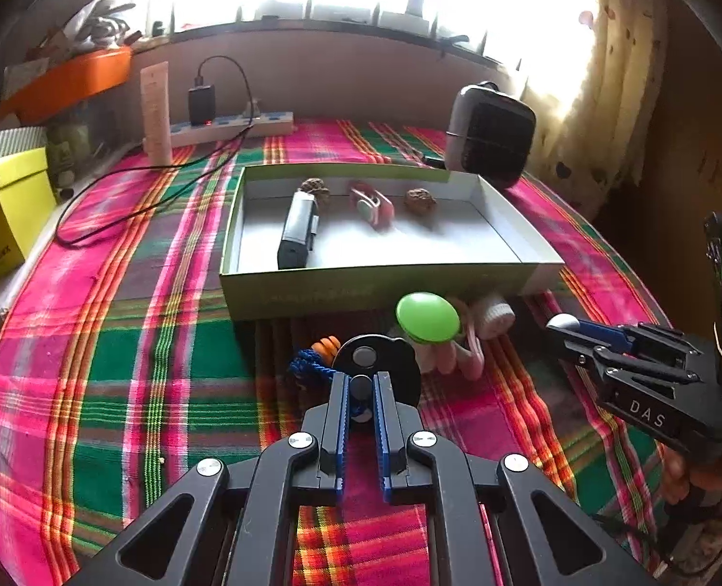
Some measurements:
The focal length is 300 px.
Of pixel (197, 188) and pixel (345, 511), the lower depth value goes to pixel (345, 511).
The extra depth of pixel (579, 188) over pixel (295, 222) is 48cm.
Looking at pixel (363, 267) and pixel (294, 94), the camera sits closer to pixel (363, 267).
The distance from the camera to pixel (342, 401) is 10cm.
